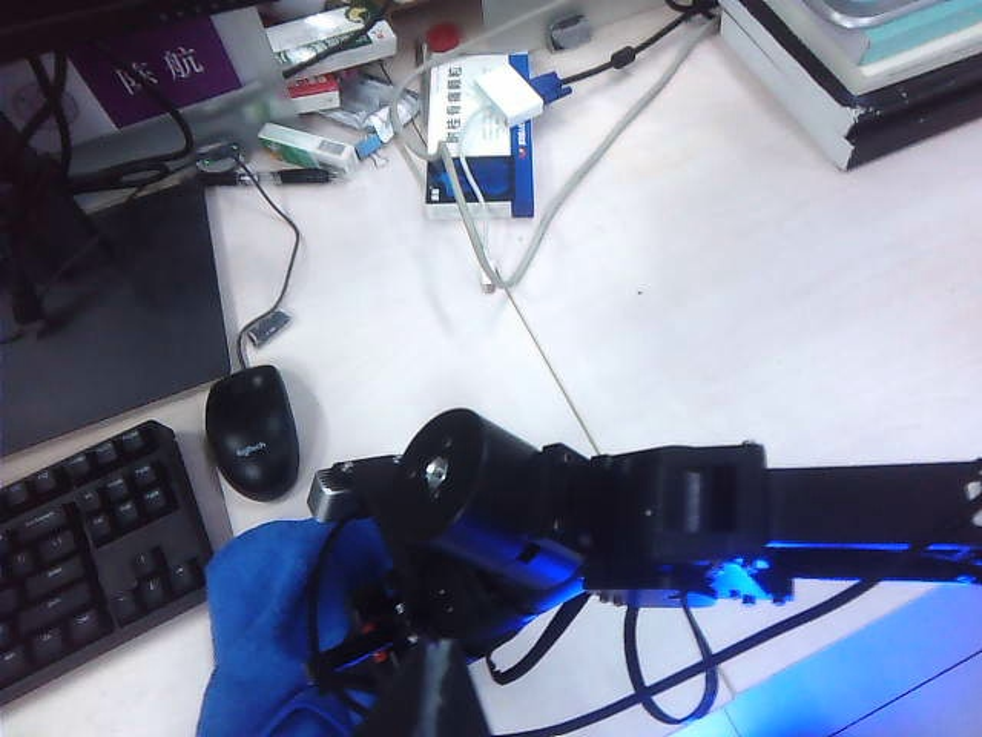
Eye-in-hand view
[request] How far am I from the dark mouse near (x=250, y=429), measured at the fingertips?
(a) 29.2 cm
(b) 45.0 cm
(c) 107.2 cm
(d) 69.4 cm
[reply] (b)
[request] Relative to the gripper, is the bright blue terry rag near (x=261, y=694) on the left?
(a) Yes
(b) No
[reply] (a)
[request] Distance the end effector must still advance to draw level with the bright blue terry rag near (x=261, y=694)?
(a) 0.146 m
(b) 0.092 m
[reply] (a)
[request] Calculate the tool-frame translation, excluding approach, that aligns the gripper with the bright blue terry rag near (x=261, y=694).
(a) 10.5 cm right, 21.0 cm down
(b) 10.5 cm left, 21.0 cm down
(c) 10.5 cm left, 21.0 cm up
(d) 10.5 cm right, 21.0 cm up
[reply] (b)
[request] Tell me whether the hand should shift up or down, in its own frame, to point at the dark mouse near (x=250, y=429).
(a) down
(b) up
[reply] (a)
